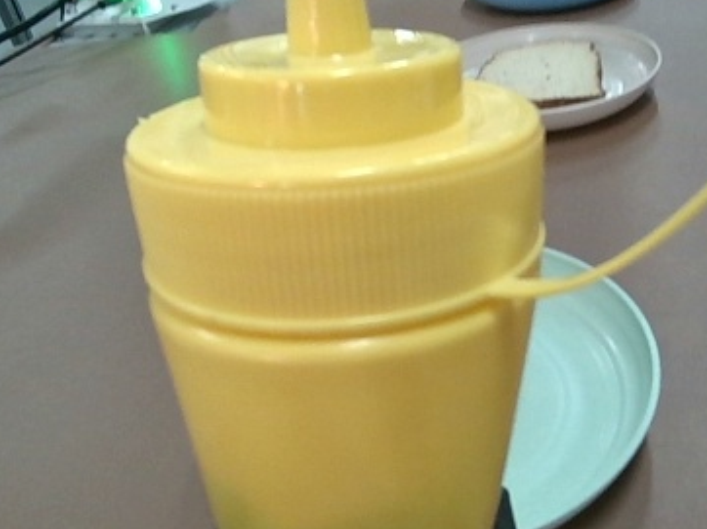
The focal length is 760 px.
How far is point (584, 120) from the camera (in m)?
0.551
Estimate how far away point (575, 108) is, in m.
0.537
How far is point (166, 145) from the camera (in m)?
0.101
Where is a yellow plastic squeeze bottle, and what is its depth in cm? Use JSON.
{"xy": [334, 203], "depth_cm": 9.3}
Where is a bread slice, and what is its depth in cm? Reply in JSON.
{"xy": [555, 75], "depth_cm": 61.5}
